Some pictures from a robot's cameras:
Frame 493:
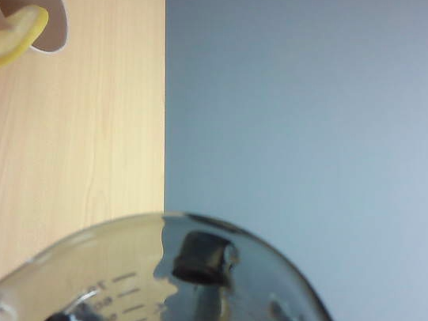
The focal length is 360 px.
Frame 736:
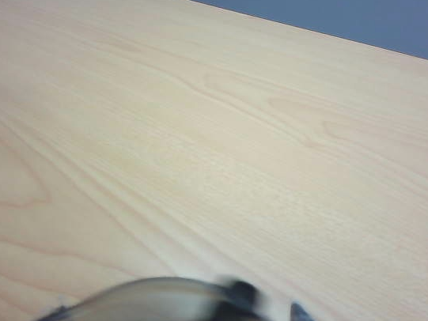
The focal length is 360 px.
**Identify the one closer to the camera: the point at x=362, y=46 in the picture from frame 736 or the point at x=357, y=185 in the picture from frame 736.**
point at x=357, y=185 in the picture from frame 736

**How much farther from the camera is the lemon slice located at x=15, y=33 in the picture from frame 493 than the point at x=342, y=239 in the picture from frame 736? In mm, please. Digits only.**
63

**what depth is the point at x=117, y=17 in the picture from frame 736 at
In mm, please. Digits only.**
447

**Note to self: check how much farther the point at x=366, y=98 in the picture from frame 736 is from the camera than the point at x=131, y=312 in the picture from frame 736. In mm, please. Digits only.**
165

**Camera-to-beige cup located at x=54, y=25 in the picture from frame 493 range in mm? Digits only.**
311

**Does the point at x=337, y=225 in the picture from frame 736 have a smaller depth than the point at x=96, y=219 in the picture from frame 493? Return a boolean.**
True

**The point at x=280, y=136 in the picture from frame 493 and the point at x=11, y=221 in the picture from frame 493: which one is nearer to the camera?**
point at x=11, y=221 in the picture from frame 493

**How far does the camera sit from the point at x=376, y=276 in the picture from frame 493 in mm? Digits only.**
544

